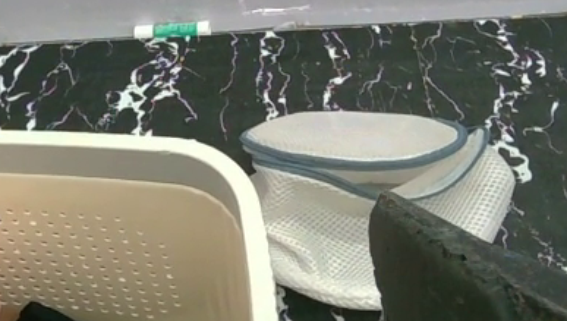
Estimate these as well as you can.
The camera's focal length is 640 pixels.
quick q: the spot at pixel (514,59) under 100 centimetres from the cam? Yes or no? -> yes
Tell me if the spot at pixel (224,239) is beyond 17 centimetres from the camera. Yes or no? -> yes
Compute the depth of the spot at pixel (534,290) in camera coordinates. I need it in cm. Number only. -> 9.3
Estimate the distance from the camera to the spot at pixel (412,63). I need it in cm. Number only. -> 60.3
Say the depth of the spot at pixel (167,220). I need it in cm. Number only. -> 31.3
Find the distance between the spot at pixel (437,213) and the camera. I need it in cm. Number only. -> 44.4
